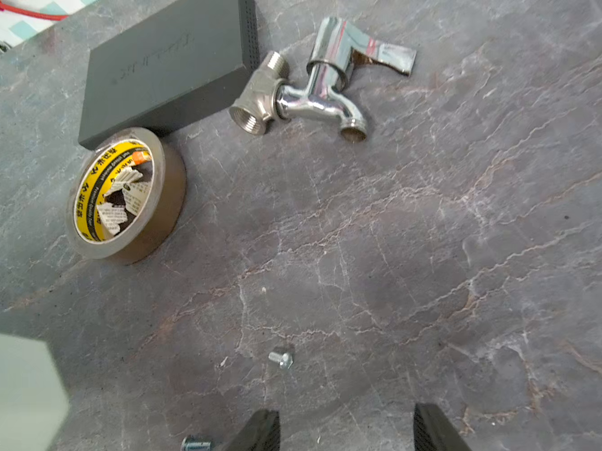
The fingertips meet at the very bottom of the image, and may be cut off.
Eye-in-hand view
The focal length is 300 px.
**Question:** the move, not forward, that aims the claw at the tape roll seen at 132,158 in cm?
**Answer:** Left: 18.5 centimeters, up: 4.5 centimeters.

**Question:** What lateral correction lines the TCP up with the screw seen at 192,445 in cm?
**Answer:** Left: 9.2 centimeters.

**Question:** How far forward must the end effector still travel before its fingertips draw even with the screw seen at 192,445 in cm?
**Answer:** 5.1 centimeters.

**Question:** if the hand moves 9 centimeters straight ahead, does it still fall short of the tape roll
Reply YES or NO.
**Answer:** YES.

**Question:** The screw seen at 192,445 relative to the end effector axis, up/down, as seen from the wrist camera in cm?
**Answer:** Down: 8.4 centimeters.

